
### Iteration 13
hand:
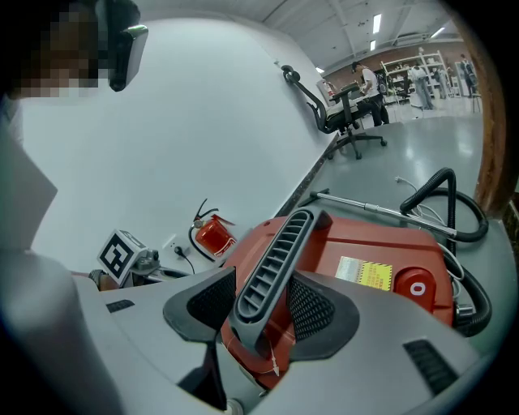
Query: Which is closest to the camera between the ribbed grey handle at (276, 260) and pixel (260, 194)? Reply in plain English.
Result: That's the ribbed grey handle at (276, 260).
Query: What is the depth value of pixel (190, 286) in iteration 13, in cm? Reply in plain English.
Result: About 6.6 cm.
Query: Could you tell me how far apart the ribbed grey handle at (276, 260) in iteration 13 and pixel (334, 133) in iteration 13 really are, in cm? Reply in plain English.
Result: About 226.7 cm, straight-line.

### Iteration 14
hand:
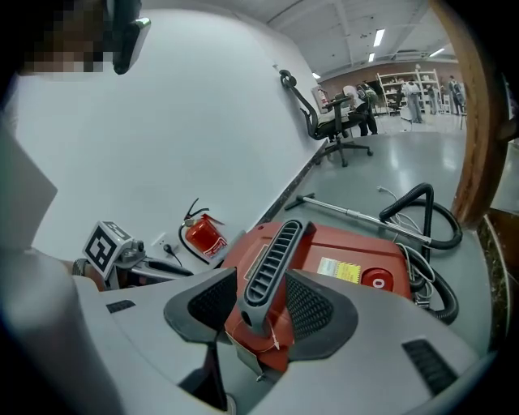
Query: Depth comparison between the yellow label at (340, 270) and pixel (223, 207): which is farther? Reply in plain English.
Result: Pixel (223, 207) is further away.
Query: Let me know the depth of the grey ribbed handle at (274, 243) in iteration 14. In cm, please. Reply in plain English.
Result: Maybe 13.3 cm.
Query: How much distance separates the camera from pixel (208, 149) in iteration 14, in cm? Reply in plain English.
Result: I'd estimate 58.8 cm.
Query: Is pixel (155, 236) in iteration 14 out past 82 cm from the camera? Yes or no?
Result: no
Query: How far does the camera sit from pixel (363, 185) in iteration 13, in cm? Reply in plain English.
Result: About 68.4 cm from the camera.
